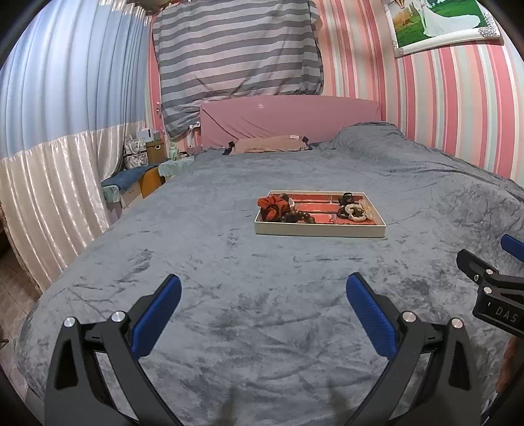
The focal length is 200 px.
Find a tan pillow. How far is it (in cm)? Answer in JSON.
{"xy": [290, 142], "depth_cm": 182.0}
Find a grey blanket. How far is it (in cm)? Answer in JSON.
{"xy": [264, 340], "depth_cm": 24.4}
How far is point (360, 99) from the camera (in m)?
1.81
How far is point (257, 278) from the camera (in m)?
0.36
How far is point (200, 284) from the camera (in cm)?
35.3
